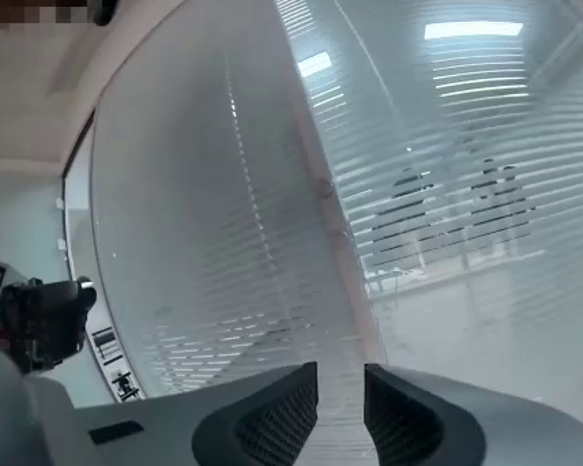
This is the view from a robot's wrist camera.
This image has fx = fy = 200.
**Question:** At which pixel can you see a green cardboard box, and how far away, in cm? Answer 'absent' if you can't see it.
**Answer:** absent

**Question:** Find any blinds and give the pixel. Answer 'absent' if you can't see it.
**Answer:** column 499, row 171

